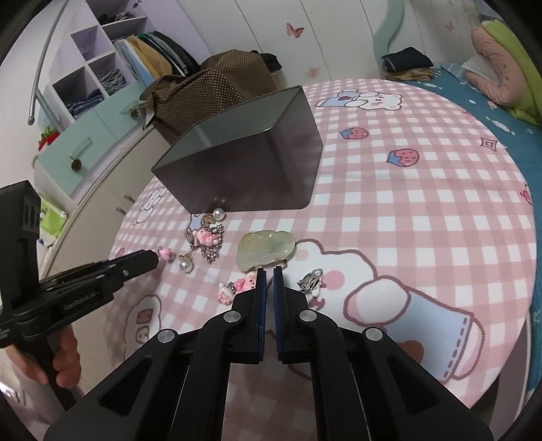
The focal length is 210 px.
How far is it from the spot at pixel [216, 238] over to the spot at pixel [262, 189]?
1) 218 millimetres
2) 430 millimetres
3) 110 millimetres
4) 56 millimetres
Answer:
4
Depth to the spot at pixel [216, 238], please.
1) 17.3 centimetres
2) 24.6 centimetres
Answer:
1
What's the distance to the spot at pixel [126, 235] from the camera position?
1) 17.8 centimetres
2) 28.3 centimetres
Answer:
2
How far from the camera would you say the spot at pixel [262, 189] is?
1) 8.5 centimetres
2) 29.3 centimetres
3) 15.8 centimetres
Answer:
3
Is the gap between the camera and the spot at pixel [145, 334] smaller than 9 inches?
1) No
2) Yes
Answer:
2
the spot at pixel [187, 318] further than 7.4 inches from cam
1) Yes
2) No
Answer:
2
